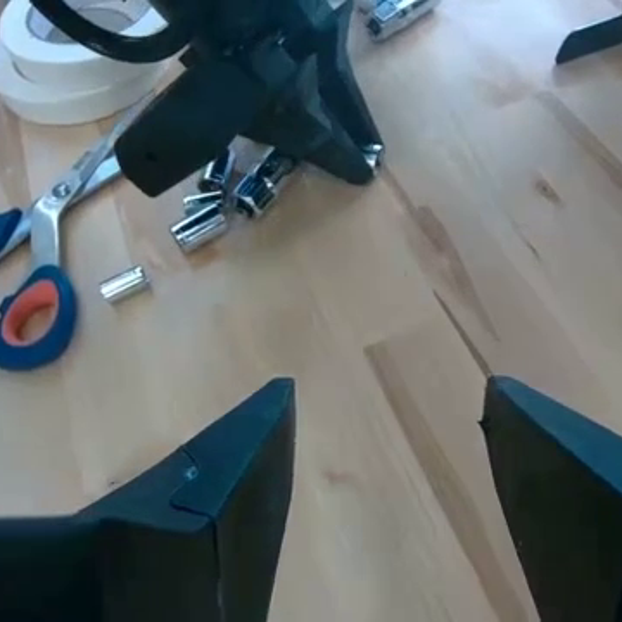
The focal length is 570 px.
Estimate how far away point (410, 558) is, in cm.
21.3
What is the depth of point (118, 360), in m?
0.263
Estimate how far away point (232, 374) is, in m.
0.257
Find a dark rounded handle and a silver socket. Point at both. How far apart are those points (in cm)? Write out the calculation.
Dark rounded handle: pixel (19, 353), depth ≈ 25.7 cm
Silver socket: pixel (126, 284), depth ≈ 27.9 cm
Gap across the image ≈ 5.2 cm
Depth gap = 27.9 - 25.7 = 2.2 cm
Straight-line distance = √(gap across the image² + depth gap²) = √(5.2² + 2.2²) = 5.6 cm
